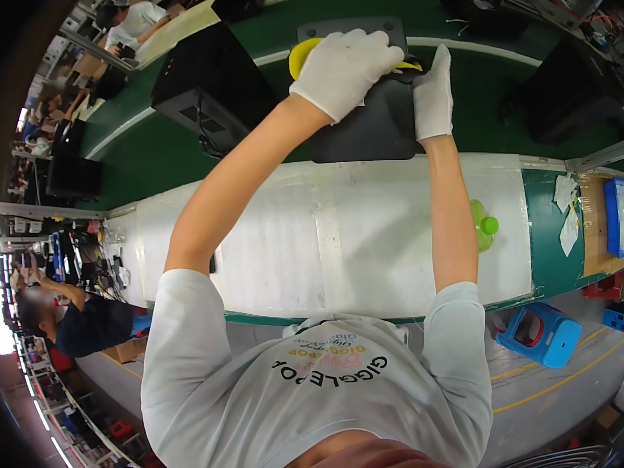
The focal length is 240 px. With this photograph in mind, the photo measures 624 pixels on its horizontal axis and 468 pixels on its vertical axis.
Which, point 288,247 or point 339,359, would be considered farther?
point 288,247

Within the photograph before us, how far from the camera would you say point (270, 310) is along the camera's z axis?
0.62 m

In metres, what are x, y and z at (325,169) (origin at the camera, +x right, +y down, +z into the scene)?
(0.033, -0.164, 0.590)

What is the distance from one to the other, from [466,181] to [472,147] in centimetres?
11.1

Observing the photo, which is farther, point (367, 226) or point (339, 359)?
point (367, 226)

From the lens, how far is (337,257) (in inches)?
23.01

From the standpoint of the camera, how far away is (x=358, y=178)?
573 millimetres

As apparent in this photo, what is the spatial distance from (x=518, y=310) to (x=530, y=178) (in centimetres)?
99.8

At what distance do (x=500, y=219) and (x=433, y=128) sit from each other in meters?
0.43

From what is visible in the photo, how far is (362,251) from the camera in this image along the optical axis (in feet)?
1.86

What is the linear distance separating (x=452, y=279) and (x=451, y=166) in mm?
150

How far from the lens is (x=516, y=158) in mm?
468

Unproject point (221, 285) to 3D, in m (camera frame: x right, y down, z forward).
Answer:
(-0.273, 0.153, 0.668)

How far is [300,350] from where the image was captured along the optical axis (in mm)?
288

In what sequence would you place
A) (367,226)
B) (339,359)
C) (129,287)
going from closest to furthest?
(339,359)
(367,226)
(129,287)

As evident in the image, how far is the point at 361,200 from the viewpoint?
0.57 meters

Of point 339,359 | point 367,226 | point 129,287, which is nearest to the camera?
point 339,359

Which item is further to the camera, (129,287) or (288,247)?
(129,287)

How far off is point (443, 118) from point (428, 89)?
0.04 meters

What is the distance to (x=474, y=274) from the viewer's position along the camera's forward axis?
262 millimetres

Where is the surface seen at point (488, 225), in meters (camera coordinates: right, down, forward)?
(0.293, -0.015, 0.321)

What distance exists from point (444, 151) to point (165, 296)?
35.6 centimetres

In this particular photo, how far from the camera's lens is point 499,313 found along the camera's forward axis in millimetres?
1143
